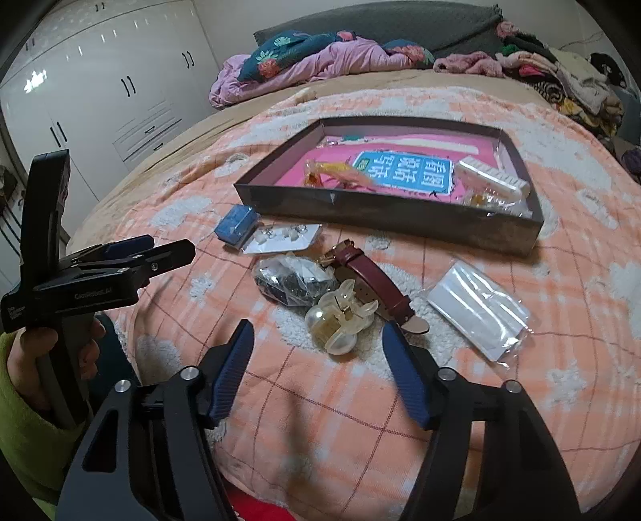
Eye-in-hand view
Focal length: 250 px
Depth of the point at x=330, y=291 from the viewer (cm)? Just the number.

16.4

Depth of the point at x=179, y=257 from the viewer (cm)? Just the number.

15.2

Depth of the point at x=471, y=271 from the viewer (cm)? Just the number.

14.9

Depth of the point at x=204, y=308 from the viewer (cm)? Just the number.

21.0

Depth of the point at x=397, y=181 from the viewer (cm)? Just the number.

25.1

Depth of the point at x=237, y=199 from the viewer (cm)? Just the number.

31.5

